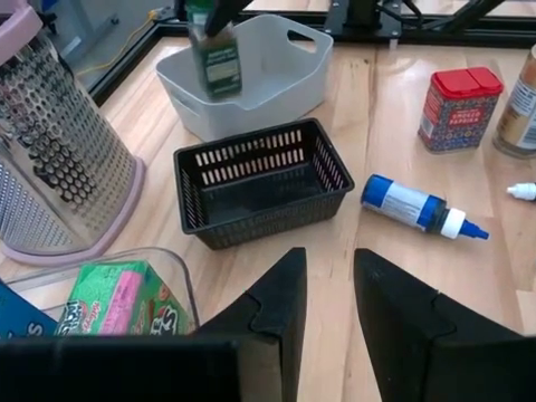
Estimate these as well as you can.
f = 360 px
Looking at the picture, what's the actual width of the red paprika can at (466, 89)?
The width across the red paprika can at (466, 89) works out to 7.3 cm.
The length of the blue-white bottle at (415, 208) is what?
At full length, the blue-white bottle at (415, 208) measures close to 11.9 cm.
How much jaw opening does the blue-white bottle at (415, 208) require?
The blue-white bottle at (415, 208) measures 3.3 cm across.
